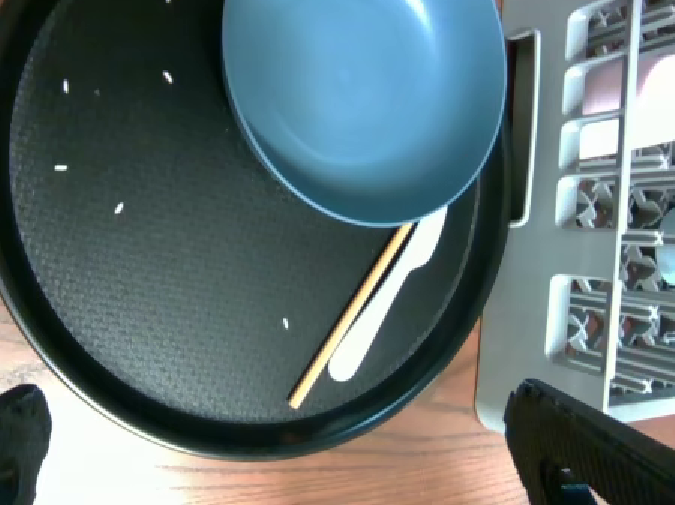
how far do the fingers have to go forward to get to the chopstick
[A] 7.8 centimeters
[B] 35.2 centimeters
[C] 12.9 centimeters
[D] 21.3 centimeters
[D]
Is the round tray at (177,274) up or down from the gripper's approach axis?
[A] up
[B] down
[B]
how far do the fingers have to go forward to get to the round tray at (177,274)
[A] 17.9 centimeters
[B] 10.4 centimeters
[A]
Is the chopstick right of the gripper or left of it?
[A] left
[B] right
[B]
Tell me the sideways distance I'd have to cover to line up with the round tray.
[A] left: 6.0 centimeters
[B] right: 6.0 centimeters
[A]
